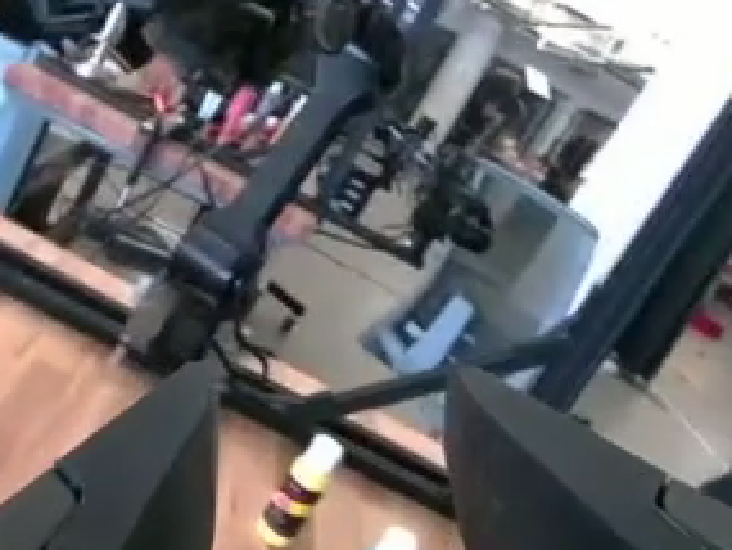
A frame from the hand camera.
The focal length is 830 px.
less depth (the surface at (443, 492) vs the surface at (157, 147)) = surface at (443, 492)
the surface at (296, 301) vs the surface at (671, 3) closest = surface at (296, 301)
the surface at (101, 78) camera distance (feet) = 6.5
